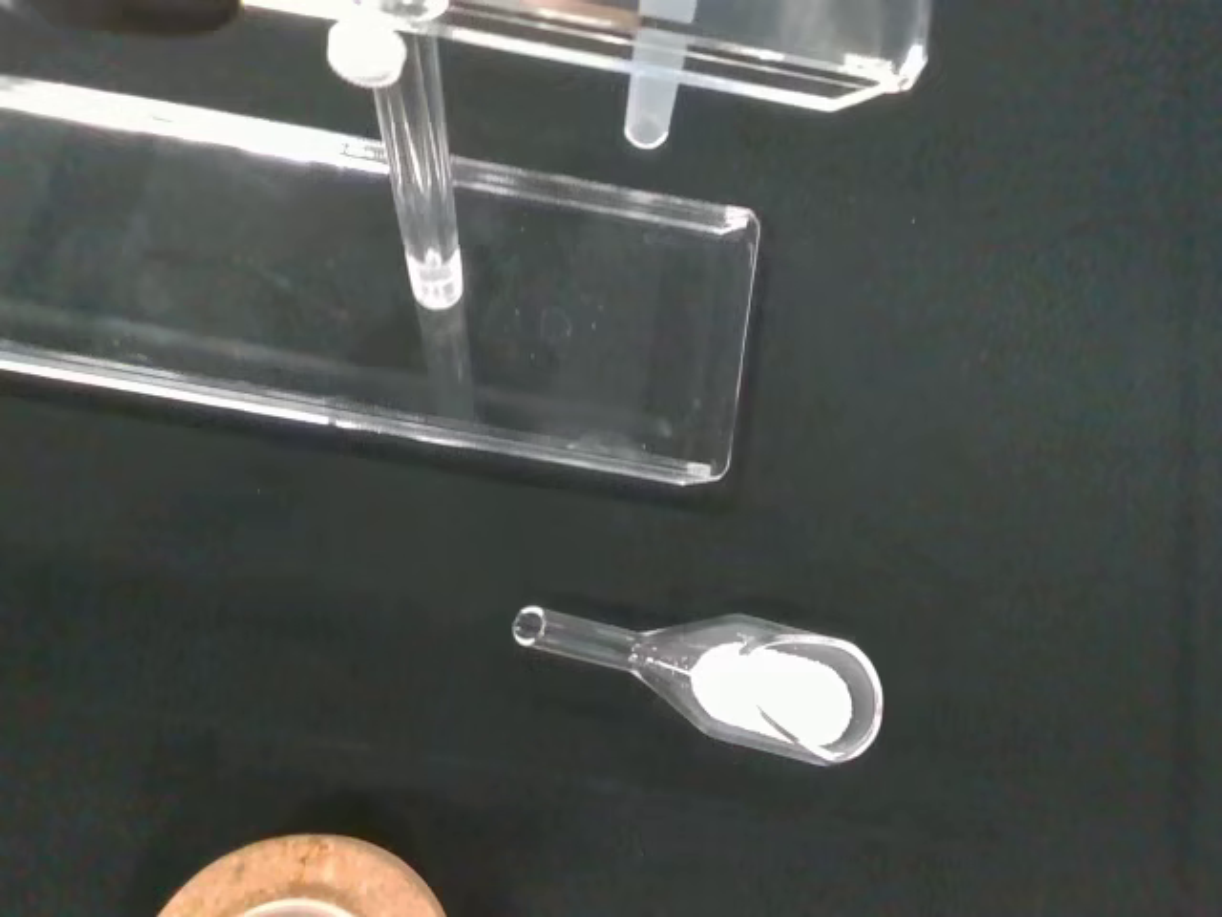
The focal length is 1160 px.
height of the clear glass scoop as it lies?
0.021 metres
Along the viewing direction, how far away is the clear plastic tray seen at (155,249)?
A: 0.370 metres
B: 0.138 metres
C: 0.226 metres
A
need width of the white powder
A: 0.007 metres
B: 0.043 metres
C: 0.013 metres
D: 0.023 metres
D
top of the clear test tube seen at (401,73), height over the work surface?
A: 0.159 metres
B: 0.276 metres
A
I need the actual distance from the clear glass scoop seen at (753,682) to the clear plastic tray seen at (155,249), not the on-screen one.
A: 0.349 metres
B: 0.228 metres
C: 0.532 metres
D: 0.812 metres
B
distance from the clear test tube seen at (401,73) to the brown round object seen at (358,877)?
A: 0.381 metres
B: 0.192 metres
B
